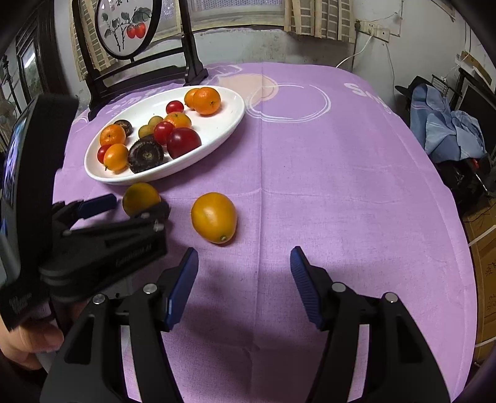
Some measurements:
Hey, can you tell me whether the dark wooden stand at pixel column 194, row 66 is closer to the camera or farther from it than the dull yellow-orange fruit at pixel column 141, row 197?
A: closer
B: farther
B
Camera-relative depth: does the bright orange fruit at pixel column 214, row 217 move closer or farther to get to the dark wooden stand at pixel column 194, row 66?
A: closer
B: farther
B
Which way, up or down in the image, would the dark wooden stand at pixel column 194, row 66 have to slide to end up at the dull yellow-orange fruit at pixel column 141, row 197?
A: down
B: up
A
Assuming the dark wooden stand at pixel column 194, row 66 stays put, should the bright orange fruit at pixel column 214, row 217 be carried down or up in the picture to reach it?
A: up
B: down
A
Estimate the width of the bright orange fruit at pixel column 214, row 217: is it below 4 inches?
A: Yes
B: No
A
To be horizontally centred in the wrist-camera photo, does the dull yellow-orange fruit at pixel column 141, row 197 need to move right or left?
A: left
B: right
B
